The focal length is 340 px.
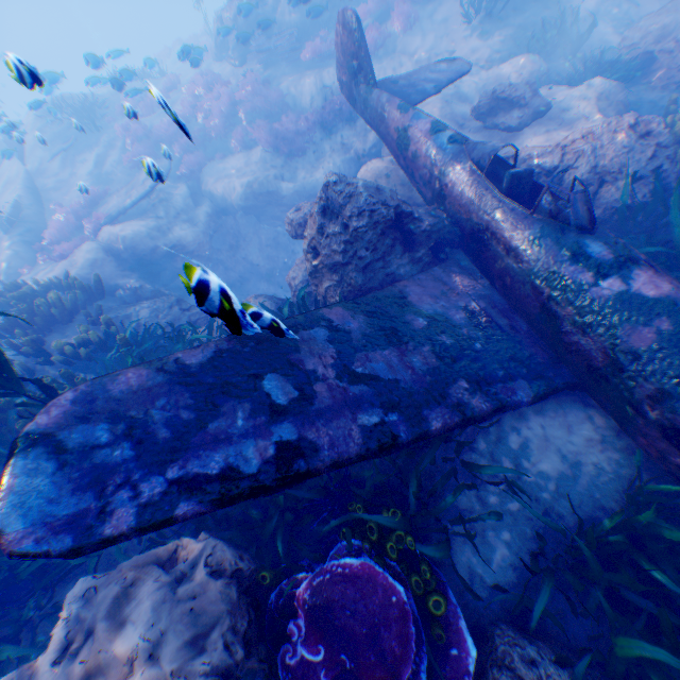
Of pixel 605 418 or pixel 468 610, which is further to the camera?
pixel 605 418

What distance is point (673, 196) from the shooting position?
4.84 meters

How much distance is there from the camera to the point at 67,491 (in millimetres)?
2605

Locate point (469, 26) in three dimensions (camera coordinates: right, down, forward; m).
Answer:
(4.78, -11.62, 12.58)

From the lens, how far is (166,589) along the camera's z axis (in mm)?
3246

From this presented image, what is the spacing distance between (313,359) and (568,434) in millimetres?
3285

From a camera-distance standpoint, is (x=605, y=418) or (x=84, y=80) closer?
(x=605, y=418)

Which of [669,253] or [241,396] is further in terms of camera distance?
[669,253]

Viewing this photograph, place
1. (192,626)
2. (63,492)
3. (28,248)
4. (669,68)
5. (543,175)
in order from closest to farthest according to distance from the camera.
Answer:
1. (63,492)
2. (192,626)
3. (543,175)
4. (669,68)
5. (28,248)

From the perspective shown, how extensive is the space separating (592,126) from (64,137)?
22131 mm

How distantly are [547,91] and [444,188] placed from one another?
6667mm

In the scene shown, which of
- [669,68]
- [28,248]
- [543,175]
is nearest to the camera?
[543,175]

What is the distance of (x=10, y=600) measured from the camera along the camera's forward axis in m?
4.38

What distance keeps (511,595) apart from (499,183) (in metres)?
5.81

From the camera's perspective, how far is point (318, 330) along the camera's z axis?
14.9 feet

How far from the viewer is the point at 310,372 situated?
13.2 feet

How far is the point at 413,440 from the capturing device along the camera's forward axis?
363 cm

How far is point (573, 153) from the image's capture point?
6004mm

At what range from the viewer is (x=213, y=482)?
2846mm

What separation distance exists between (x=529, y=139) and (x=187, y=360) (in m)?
8.62

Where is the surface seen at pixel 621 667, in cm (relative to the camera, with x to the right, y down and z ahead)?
(238, 278, 288)

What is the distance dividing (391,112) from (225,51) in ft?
59.0

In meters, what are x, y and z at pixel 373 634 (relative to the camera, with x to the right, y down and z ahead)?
(0.28, 2.48, 2.86)
